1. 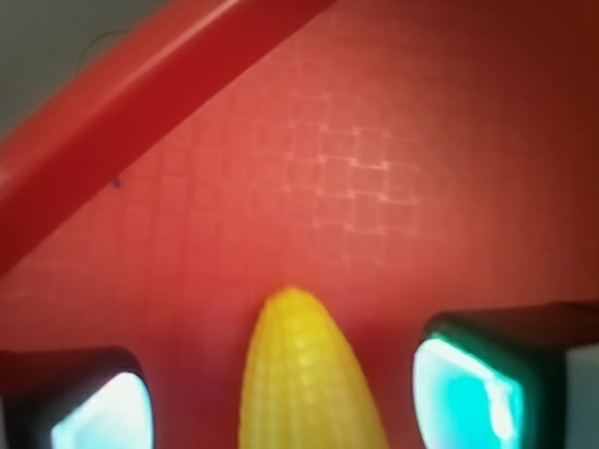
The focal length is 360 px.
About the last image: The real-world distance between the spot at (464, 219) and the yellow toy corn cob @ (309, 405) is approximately 0.066 m.
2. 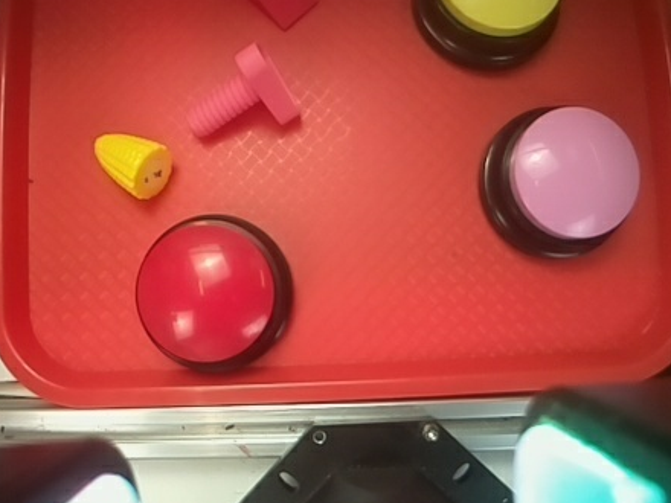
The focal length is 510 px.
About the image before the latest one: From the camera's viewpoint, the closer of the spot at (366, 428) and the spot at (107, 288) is the spot at (366, 428).
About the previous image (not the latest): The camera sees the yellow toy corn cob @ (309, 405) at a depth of 0.064 m.
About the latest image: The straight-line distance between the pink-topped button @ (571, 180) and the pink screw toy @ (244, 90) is 0.181 m.
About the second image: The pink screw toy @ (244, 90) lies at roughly 0.276 m from the camera.
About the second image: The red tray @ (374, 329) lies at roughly 0.288 m from the camera.
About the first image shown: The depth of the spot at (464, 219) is 0.099 m.
